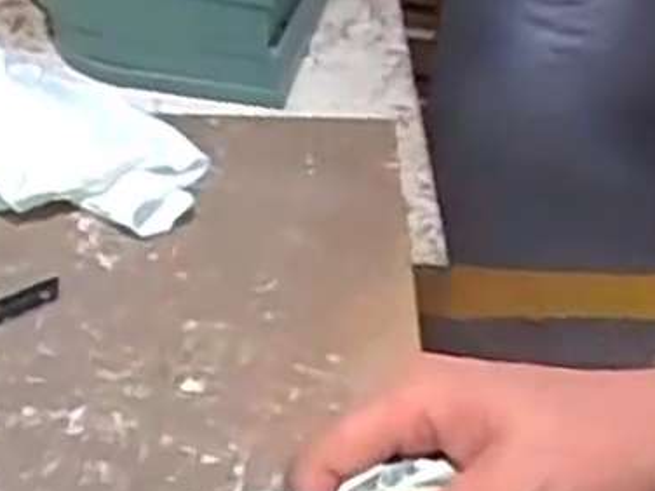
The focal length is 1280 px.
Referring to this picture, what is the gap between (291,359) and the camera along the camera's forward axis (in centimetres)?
61.9

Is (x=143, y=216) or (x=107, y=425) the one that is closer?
(x=107, y=425)

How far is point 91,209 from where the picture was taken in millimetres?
697

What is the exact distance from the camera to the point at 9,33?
0.894 metres

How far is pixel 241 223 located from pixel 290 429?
155 millimetres

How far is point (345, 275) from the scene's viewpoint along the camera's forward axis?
26.43 inches

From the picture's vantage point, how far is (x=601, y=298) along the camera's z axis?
192.2 cm

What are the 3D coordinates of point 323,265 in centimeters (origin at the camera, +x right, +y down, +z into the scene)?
(-0.2, 1.1, 67.9)

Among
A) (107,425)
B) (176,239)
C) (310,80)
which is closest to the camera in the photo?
(107,425)

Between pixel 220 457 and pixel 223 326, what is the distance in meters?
0.087

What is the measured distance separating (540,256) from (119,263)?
1.742m

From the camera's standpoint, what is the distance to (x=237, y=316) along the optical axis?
64.4 centimetres

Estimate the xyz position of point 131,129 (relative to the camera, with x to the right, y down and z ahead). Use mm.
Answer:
(-113, -67, 732)

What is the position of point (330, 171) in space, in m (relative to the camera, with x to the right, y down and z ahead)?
(0.001, -0.043, 0.740)

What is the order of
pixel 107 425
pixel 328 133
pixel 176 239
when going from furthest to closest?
pixel 328 133 → pixel 176 239 → pixel 107 425

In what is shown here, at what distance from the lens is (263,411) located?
592 millimetres

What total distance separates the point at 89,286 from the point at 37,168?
3.35 inches

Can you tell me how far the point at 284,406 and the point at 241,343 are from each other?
0.045m

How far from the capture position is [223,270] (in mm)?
670

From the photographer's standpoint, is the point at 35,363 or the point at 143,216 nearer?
the point at 35,363

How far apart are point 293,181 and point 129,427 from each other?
0.674 feet

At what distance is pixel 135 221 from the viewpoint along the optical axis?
69.4 cm

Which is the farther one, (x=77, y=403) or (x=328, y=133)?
(x=328, y=133)
